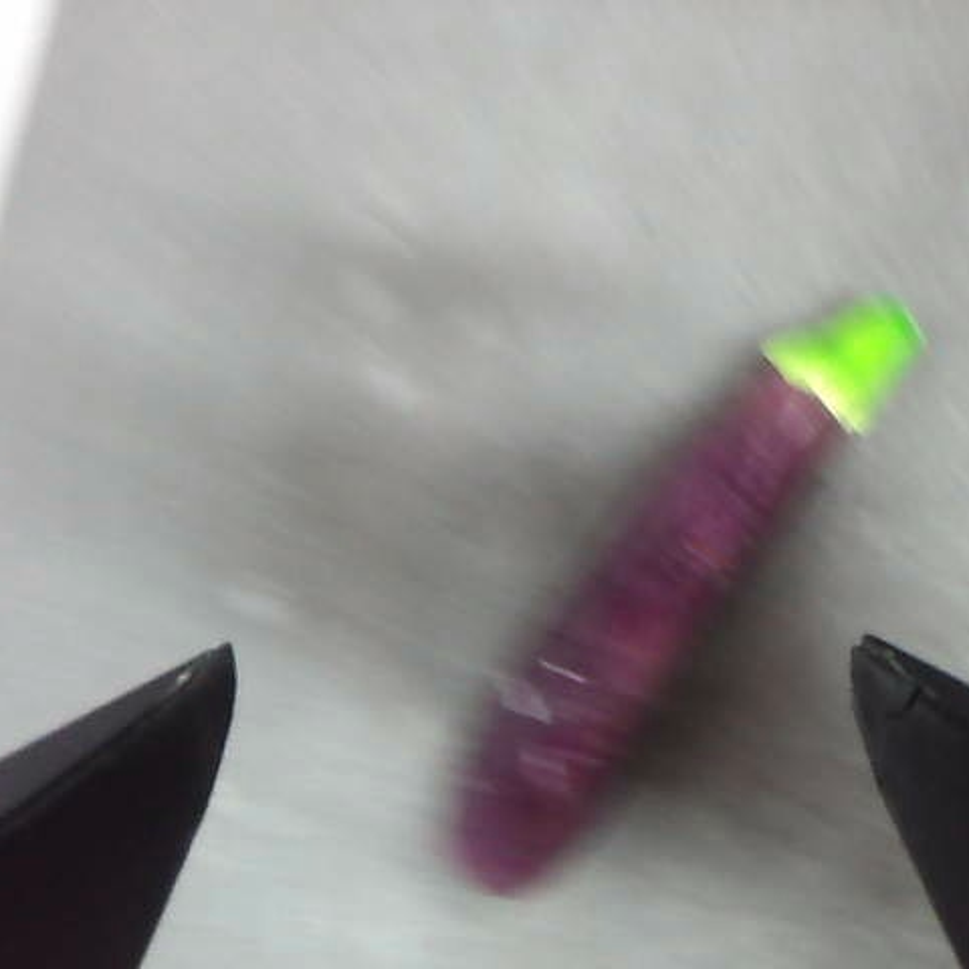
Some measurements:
wondering how long the eggplant is
Roughly is fine. Tell me briefly.
Roughly 181 mm.

How wide must the gripper open to fit around the eggplant? Roughly is fine. Tell me briefly.
Just about 32 mm.

What is the distance between the camera and the eggplant? Roughly is fine. Tell me briefly.
Approximately 226 mm.

